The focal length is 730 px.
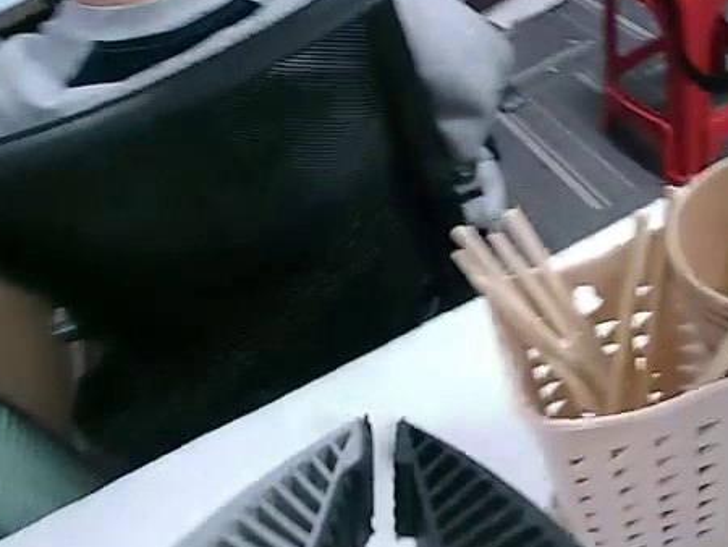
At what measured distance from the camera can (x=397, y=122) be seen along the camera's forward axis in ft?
1.957

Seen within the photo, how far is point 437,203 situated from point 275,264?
15.4 centimetres

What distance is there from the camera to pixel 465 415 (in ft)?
1.302

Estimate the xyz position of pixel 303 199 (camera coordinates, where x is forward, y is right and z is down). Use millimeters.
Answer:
(596, -49, -59)

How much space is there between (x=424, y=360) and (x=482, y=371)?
0.035 meters

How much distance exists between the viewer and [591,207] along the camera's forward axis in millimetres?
1665

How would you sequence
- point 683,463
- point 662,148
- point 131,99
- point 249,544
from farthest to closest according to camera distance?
point 662,148 > point 131,99 > point 683,463 > point 249,544

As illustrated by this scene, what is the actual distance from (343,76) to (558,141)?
4.530 feet

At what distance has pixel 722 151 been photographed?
1588mm

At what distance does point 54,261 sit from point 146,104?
15.7cm

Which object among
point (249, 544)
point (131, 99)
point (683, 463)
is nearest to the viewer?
point (249, 544)

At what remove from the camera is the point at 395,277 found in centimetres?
69.6

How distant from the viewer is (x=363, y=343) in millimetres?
707

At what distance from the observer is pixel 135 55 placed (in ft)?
1.845

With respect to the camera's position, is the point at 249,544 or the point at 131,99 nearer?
the point at 249,544

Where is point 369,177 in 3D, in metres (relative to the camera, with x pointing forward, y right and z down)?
(0.617, 0.005, -0.080)

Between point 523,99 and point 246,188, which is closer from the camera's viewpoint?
point 246,188

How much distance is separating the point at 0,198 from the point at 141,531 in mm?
252

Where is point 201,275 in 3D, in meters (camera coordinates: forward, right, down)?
(0.620, -0.135, 0.002)

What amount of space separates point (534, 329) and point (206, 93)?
329 mm

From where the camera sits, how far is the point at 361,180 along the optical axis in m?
0.612

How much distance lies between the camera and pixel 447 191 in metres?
0.652
